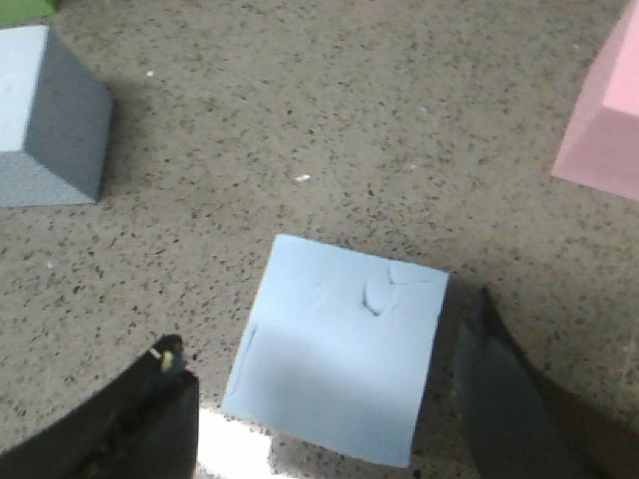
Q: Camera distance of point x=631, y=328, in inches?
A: 8.2
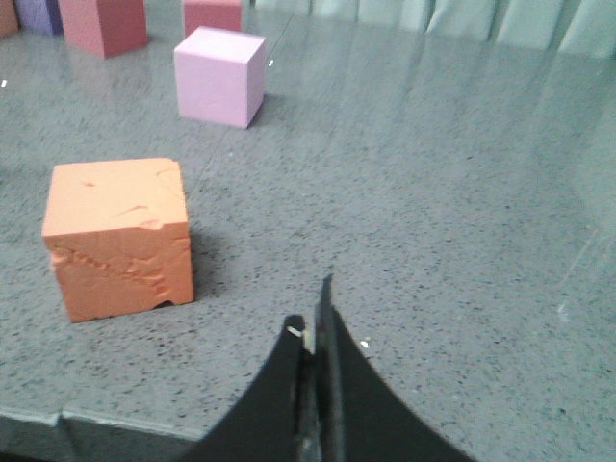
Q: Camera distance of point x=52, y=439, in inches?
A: 8.4
